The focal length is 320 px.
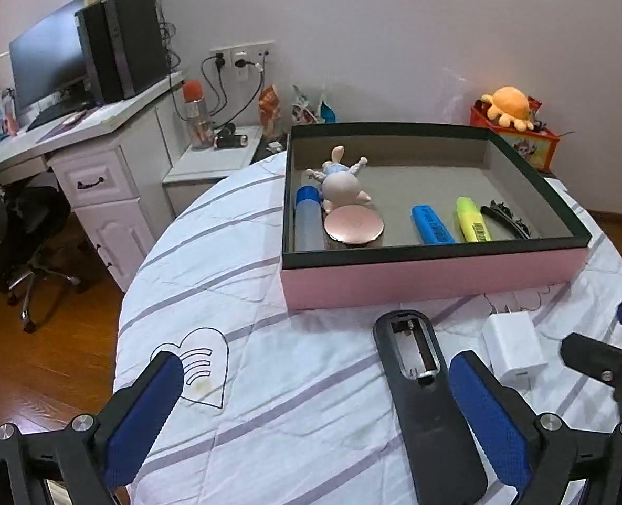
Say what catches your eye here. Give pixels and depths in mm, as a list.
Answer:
- black remote (427,414): 174 mm
- black hair clip (505,220): 303 mm
- desk (75,136): 693 mm
- yellow highlighter (473,225): 287 mm
- doll (340,183): 313 mm
- pink box (427,278): 234 mm

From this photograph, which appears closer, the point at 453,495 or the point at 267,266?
the point at 453,495

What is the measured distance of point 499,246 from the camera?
0.711 feet

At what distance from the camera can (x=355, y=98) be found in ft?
3.737

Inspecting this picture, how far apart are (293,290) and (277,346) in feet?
0.141

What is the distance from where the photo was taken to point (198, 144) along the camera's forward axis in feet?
3.695

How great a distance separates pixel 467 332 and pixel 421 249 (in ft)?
0.259

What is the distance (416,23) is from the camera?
2.997ft

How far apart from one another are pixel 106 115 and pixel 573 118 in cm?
184.5

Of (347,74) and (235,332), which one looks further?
(347,74)

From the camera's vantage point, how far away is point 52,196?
1.069 meters

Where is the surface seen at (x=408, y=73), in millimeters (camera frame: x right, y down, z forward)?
(364, -680, 1049)

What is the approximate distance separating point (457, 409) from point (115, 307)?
1338 millimetres

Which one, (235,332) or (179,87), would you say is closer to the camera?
(235,332)

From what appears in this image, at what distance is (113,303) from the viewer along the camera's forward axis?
3.829 ft

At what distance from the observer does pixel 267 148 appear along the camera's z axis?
114.3 cm

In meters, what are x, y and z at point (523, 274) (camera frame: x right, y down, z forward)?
(0.183, 0.017, 0.235)

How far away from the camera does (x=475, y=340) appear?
0.220 metres
